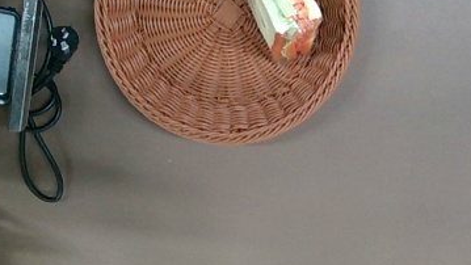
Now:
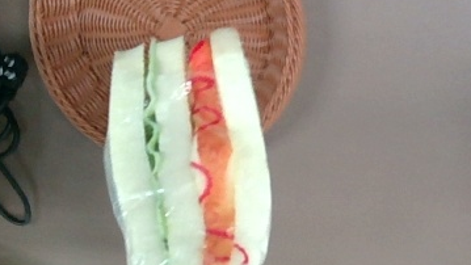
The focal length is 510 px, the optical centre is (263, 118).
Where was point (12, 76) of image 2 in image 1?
[65, 48]
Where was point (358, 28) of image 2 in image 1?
[401, 24]
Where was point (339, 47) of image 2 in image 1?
[381, 41]
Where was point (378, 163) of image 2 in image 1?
[409, 154]
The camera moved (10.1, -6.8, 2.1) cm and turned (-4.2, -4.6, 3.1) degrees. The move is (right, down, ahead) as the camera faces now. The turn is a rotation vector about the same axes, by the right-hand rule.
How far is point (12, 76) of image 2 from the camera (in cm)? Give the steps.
Match in image 1: (65, 48)
Lens distortion: small
With the camera's turn undone = (65, 48) rotated by (4.2, 4.6, -3.1) degrees = (104, 22)
Parallax in x = 104 − 12 = 92 px
Pixels from centre = 104 − 263 = -159 px
Depth = (focal length × move right − pixels from centre × move ahead) / parallax = (510 × 10.1 − (-159) × 2.1) / 92 = (5151 − (-333.9)) / 92 = 5484.9 / 92 = 59.6 cm
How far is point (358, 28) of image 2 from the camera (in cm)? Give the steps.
Match in image 1: (401, 24)
Lens distortion: small
With the camera's turn undone = (401, 24) rotated by (4.2, 4.6, -3.1) degrees = (442, -27)
Parallax in x = 442 − 358 = 84 px
Pixels from centre = 442 − 263 = 179 px
Depth = (focal length × move right − pixels from centre × move ahead) / parallax = (510 × 10.1 − 179 × 2.1) / 84 = (5151 − 375.9) / 84 = 4775.1 / 84 = 56.8 cm
